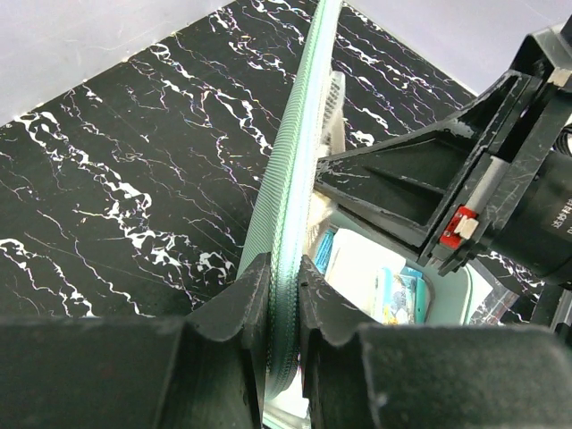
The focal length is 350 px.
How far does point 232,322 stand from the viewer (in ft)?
0.256

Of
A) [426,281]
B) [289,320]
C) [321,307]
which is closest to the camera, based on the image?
[321,307]

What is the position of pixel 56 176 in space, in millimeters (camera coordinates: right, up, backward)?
(-290, 52, -434)

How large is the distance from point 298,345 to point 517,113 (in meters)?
0.147

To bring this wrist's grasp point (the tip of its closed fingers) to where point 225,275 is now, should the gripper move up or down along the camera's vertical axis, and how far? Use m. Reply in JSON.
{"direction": "down", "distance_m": 0.051}

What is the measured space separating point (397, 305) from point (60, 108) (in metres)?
0.512

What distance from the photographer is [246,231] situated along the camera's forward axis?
454 millimetres

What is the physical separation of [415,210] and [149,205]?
0.361 m

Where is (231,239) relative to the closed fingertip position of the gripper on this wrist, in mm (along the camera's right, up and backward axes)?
(-69, -8, -297)

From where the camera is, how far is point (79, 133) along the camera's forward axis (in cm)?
46.5

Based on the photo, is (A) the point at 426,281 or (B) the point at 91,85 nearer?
(A) the point at 426,281

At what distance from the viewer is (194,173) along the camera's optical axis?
0.474m

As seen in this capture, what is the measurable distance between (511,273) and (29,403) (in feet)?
1.966

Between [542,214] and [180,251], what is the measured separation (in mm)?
369

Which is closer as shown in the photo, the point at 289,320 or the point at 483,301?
the point at 289,320

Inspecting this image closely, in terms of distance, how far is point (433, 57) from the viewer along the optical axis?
2.249ft

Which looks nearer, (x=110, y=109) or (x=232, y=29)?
(x=110, y=109)

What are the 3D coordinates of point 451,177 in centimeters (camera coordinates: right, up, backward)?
(8.3, 2.0, -17.5)

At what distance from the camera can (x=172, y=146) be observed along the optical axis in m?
0.485

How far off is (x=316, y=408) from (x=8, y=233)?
1.514 feet

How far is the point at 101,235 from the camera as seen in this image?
41.5 cm

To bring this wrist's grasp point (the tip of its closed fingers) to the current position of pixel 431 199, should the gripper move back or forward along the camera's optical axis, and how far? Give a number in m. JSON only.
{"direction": "forward", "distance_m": 0.022}

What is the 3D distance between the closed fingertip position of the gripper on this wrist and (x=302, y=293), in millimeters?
49

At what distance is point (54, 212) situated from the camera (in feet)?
1.363

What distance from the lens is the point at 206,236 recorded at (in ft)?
1.448

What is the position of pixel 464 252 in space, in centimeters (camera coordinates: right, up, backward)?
(7.9, -1.5, -15.4)

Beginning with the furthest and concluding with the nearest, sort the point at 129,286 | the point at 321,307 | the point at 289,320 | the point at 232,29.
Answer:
the point at 232,29 > the point at 129,286 > the point at 289,320 > the point at 321,307
